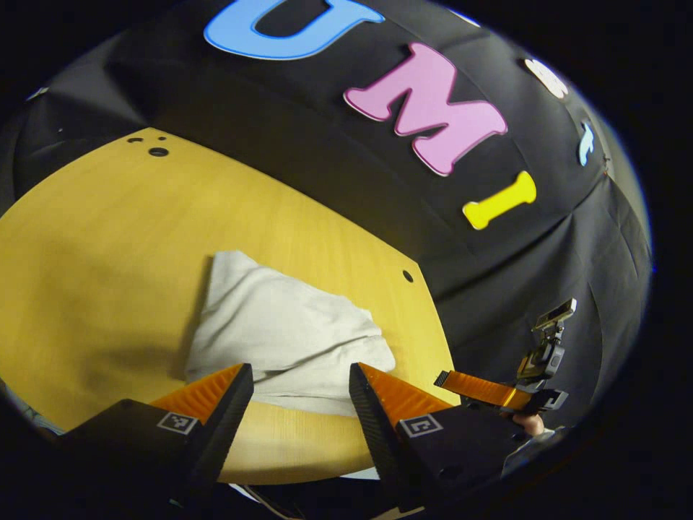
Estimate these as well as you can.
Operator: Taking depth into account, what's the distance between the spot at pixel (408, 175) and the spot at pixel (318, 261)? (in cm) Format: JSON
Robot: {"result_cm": 36.5}
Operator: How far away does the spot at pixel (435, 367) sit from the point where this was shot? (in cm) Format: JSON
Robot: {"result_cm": 59.3}
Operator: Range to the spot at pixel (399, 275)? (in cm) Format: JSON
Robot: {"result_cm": 82.9}
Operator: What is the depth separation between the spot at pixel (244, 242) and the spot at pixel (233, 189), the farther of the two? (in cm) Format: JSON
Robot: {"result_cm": 8.8}
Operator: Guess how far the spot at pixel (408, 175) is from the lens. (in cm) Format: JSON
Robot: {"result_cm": 59.2}
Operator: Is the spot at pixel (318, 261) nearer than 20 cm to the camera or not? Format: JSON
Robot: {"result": false}
